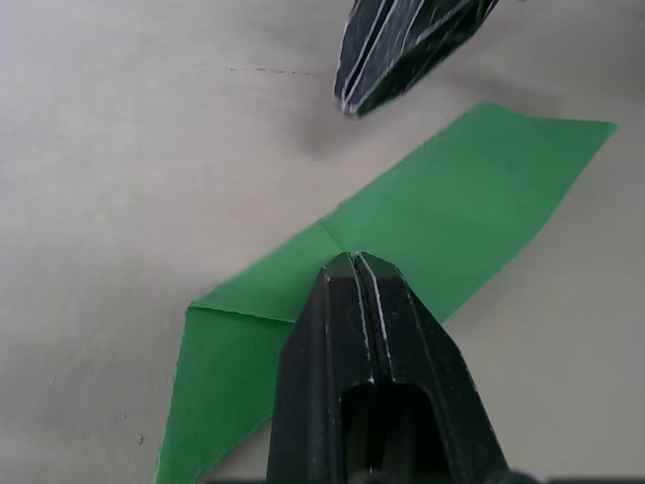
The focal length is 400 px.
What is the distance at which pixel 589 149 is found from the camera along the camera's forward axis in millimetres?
131

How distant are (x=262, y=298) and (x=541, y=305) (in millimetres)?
74

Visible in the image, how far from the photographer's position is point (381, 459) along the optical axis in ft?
0.20

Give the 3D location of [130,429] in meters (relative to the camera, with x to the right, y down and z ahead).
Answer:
(-0.042, 0.041, 0.086)

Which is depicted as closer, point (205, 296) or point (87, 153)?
point (205, 296)

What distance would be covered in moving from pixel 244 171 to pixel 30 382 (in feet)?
0.26

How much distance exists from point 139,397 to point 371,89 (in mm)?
96

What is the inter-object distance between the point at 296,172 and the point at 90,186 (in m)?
0.06

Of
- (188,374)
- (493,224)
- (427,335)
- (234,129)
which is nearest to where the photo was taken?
(427,335)

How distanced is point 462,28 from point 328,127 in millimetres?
51

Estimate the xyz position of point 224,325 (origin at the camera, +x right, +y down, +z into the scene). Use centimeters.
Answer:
(-2.3, 2.0, 9.4)

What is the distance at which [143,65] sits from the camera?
151 mm

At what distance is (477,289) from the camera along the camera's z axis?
0.10 metres

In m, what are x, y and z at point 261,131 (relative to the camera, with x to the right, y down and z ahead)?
(-0.021, -0.037, 0.134)

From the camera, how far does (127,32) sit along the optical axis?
0.16 meters

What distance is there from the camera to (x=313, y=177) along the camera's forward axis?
0.12 metres

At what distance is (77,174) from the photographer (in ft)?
0.41

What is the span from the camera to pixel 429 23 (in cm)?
9.7

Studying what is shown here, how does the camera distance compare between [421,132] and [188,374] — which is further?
[421,132]

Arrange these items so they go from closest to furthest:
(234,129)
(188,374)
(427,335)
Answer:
(427,335) → (188,374) → (234,129)

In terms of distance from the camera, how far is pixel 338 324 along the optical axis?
67mm

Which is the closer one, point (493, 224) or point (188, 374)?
point (188, 374)

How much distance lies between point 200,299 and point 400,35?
84mm
